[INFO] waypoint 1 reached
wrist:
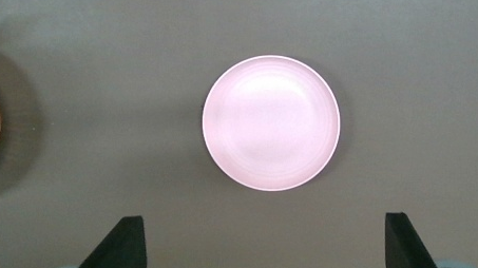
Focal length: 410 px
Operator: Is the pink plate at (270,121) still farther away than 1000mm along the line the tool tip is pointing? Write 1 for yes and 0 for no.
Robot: 0
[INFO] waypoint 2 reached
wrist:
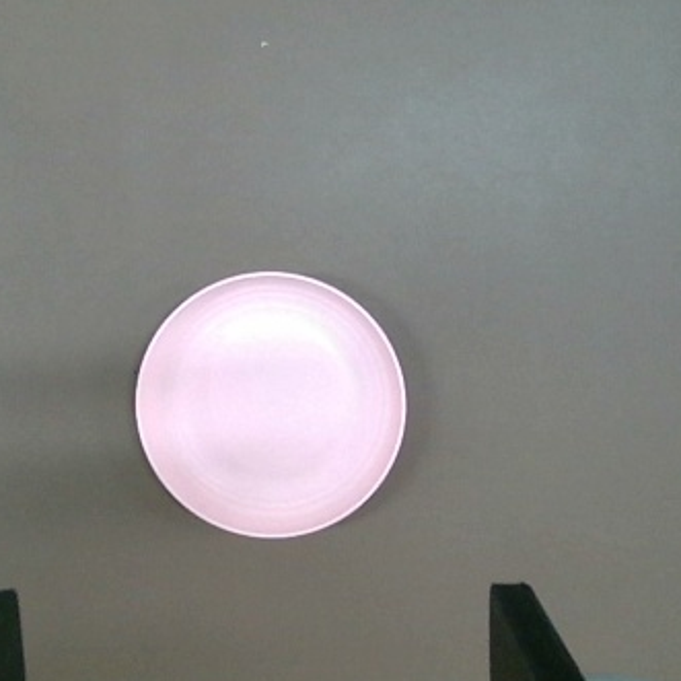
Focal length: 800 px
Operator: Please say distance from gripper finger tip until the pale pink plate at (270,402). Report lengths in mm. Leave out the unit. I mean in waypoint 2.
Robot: 432
